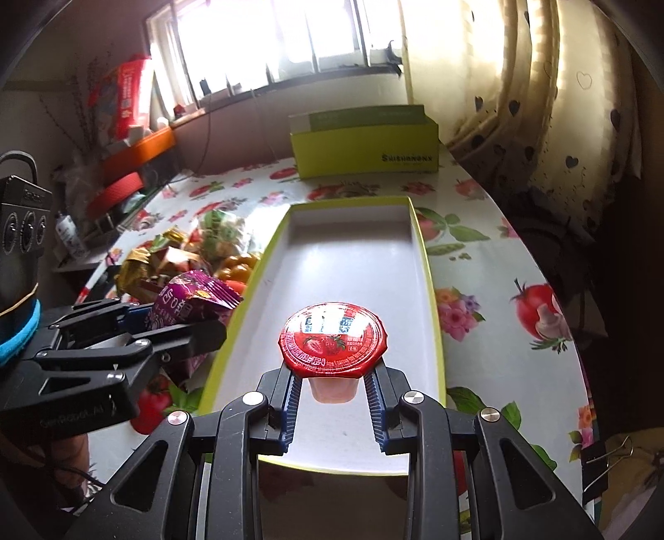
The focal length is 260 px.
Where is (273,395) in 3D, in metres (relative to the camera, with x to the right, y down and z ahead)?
(-0.020, 0.039, 0.081)

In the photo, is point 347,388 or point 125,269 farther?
point 125,269

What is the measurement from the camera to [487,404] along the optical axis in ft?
0.459

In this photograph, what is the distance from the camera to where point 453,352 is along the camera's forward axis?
0.176m

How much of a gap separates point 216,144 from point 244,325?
0.760m

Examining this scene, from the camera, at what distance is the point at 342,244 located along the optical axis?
11.31 inches

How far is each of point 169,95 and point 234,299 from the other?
0.999 meters

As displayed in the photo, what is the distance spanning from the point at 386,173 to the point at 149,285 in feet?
1.372

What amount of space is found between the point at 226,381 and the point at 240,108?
0.770 m

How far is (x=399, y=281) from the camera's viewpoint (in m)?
0.234

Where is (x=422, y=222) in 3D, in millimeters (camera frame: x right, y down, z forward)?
(115, -77, 304)

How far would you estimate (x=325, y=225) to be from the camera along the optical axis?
0.317 metres

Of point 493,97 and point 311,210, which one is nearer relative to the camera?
point 311,210

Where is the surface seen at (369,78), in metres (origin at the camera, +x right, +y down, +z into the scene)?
(0.099, -0.535, 0.507)

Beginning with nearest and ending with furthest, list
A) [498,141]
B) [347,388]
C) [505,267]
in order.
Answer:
1. [347,388]
2. [505,267]
3. [498,141]

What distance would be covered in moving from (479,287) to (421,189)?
0.222 meters

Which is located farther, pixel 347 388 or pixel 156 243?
pixel 156 243

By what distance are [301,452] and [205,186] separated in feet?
2.182

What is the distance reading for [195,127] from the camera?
65.4 centimetres

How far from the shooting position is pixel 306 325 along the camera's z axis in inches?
4.40

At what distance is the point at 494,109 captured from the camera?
421 mm

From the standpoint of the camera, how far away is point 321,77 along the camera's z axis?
527mm

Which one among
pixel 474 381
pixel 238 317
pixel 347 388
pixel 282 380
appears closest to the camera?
pixel 282 380
